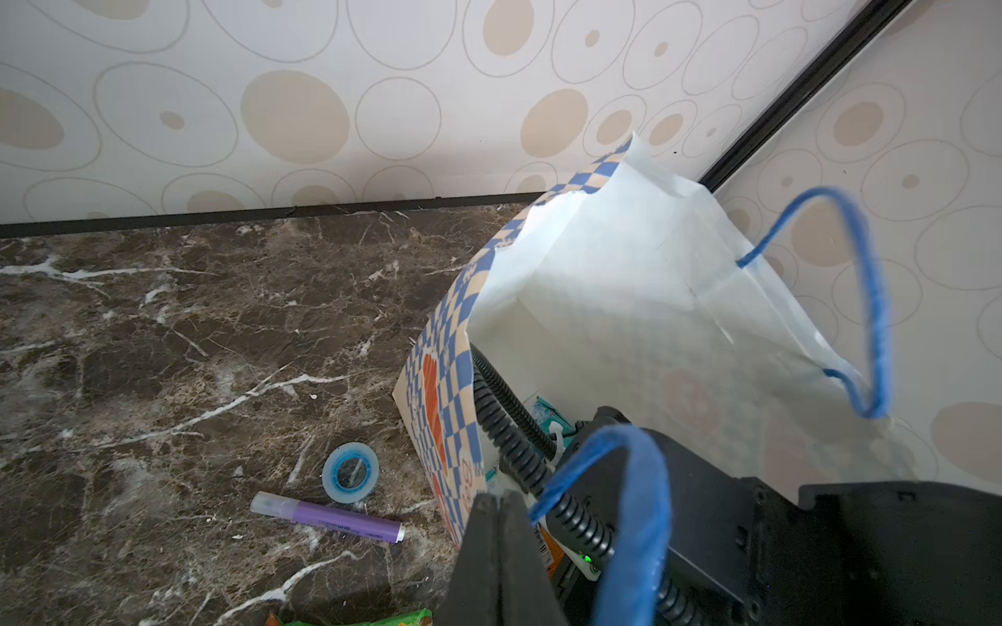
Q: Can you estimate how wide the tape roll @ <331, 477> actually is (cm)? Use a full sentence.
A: The true width of the tape roll @ <331, 477> is 5.0 cm.
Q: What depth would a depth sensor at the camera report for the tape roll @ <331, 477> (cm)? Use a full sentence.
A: The tape roll @ <331, 477> appears at a camera distance of 32.0 cm.
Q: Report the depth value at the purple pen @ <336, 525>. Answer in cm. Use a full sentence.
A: The distance between the camera and the purple pen @ <336, 525> comes out to 31.0 cm.
